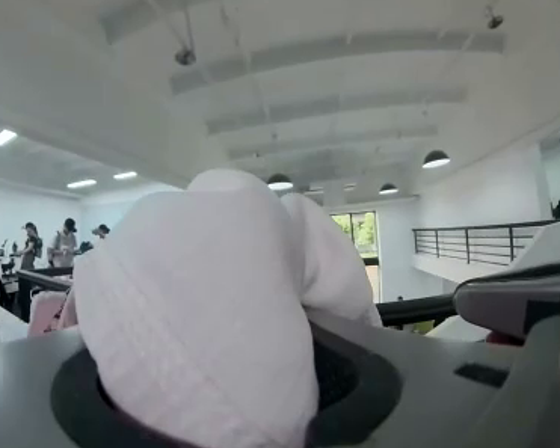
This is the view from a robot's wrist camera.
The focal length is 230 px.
When you look at this photo, can you tell me which of the two, the spot at [144, 122] or the spot at [245, 95], is positioned farther away from the camera that took it?
a) the spot at [144, 122] b) the spot at [245, 95]
b
Camera distance of the spot at [276, 94]?
a) 9.60 m b) 3.75 m c) 6.00 m d) 2.35 m
b
Which lies at the greater depth: the spot at [363, 49] or the spot at [104, 128]?
a) the spot at [104, 128] b) the spot at [363, 49]
b
Depth check: which is nearer the camera, the spot at [120, 32] or the spot at [344, 3]?
a) the spot at [120, 32] b) the spot at [344, 3]
a
How much is the distance from the spot at [245, 95] to the spot at [144, 122]?
a) 1.29 m b) 2.92 m c) 1.94 m
c
How far would I have to move to get from the spot at [344, 3] to the spot at [363, 49] in a straight line?
a) 1.76 m b) 3.78 m c) 0.82 m
c
